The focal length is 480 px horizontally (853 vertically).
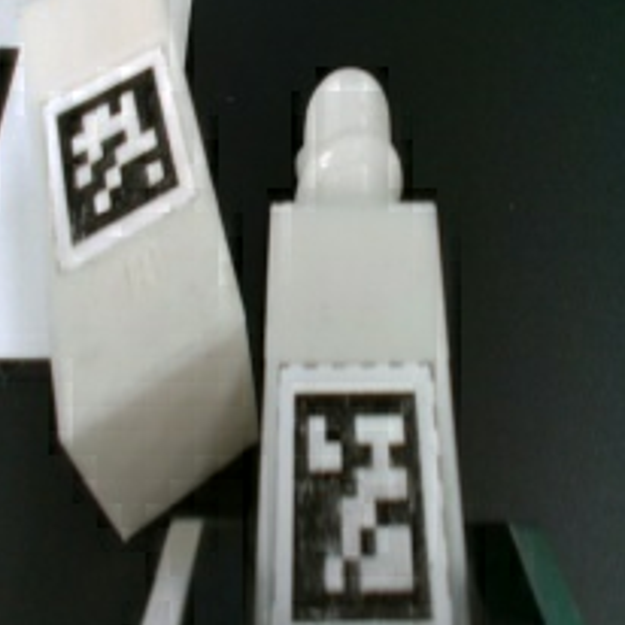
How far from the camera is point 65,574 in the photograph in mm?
98

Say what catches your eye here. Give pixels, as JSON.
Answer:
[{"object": "white leg", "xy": [356, 395]}]

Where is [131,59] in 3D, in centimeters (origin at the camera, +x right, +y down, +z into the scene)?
(-3.8, -3.0, 10.2)

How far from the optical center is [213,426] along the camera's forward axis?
97mm

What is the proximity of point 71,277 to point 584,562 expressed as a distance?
0.342ft

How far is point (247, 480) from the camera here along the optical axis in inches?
4.11

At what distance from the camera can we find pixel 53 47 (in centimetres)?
10.3

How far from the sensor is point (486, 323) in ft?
0.376

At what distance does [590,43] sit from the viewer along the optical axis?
5.61 inches

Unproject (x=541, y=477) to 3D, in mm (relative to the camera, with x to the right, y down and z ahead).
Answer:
(49, 20, 103)

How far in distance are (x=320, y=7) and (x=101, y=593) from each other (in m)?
0.108

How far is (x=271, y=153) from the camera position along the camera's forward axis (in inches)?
5.16

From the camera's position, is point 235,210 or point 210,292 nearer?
point 210,292

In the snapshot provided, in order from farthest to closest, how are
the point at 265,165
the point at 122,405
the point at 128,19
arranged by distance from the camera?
the point at 265,165
the point at 128,19
the point at 122,405

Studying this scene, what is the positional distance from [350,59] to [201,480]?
0.081 metres

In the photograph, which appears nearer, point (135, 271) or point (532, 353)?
point (135, 271)

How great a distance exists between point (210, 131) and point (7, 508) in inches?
2.76

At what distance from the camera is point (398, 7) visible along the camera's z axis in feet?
0.485
